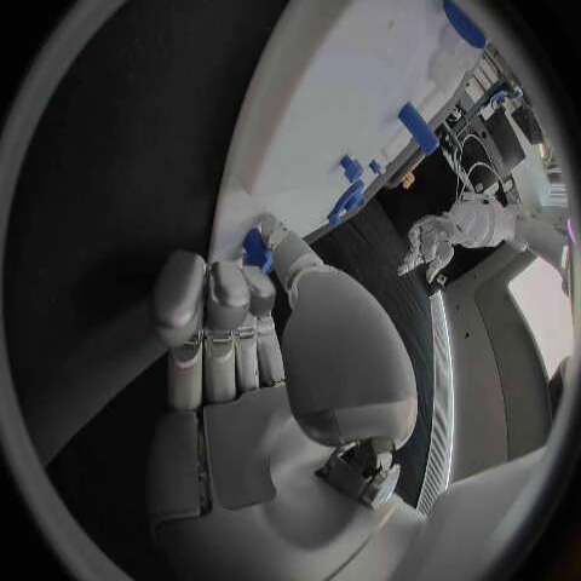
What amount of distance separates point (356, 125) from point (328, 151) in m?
0.024

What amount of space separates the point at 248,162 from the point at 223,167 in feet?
0.058

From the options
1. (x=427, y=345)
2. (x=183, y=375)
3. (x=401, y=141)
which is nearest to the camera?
(x=183, y=375)

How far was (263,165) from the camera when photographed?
58 millimetres

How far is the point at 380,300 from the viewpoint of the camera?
1146 mm

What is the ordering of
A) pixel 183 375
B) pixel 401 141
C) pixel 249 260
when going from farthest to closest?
pixel 401 141 → pixel 249 260 → pixel 183 375

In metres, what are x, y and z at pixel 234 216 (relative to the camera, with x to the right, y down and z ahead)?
(-0.031, -0.036, 0.093)

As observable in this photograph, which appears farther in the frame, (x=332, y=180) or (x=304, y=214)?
(x=304, y=214)

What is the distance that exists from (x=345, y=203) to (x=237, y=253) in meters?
0.198

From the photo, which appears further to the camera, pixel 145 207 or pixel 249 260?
pixel 249 260

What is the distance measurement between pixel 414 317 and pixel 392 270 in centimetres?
50.2

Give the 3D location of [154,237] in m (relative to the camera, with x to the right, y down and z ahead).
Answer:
(-0.065, -0.021, 0.065)

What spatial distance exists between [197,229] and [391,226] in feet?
8.658

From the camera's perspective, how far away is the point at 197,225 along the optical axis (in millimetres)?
85

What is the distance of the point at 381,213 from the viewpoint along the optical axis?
6.492 ft

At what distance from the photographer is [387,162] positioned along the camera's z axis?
0.270m

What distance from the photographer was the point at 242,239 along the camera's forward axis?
0.123 m

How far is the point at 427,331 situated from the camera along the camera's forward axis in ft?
5.207

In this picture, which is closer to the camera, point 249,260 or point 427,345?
point 249,260

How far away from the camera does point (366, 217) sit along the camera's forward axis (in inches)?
61.21

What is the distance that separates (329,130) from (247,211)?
0.204 feet

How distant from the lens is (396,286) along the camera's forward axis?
1416 millimetres

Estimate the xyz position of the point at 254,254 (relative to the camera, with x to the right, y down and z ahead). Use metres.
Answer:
(-0.022, -0.021, 0.118)
